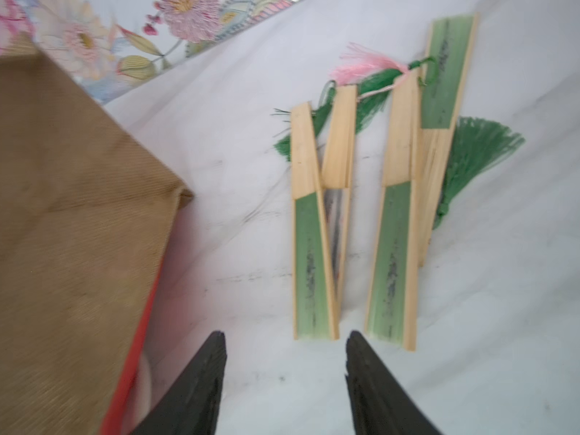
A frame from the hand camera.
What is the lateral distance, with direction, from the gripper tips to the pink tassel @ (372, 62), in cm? 9.0 centimeters right.
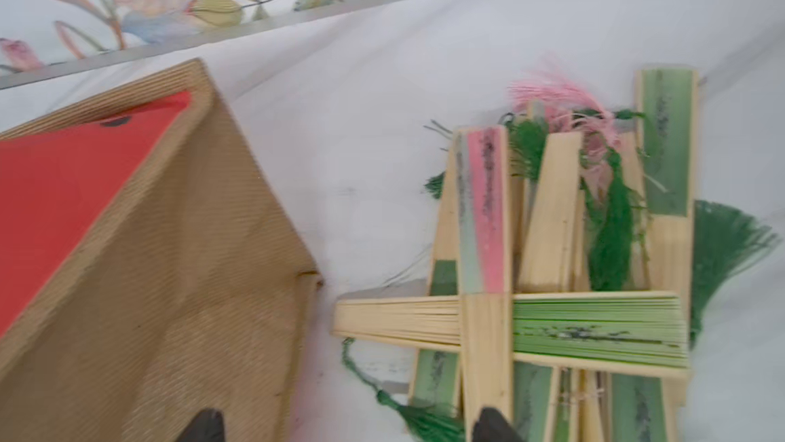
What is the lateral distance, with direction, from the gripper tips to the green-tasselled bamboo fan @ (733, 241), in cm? 23.7 centimeters right.
